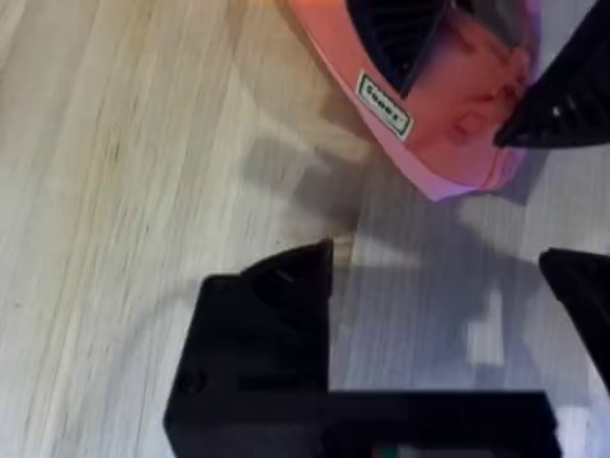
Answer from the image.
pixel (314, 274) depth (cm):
17
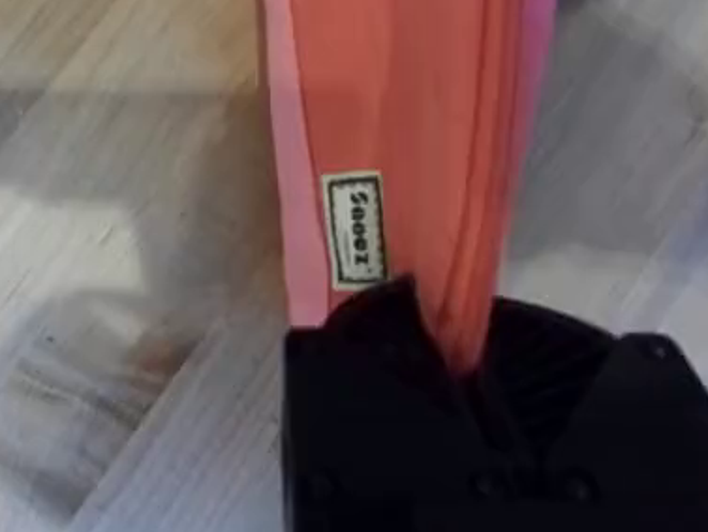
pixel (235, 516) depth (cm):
25
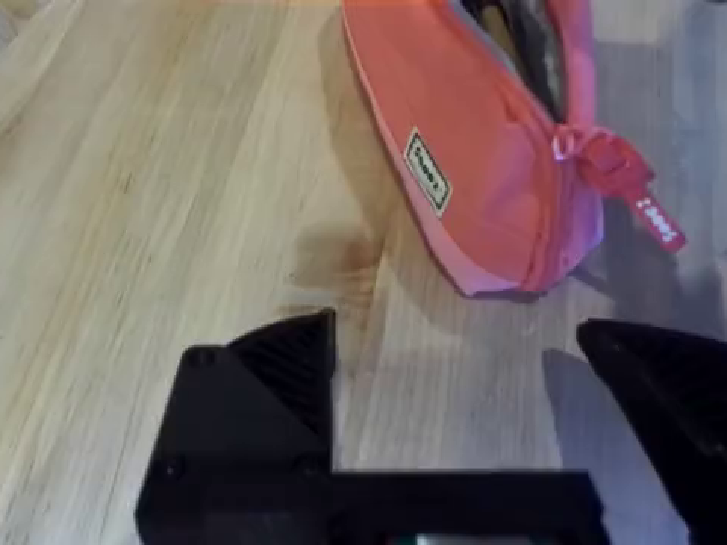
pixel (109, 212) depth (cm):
29
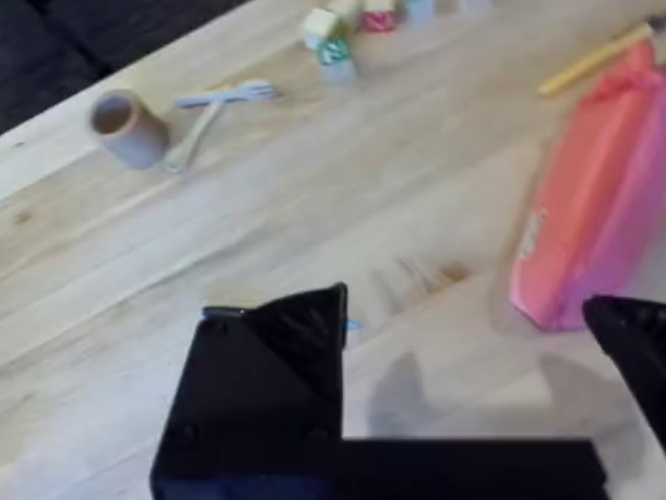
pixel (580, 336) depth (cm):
40
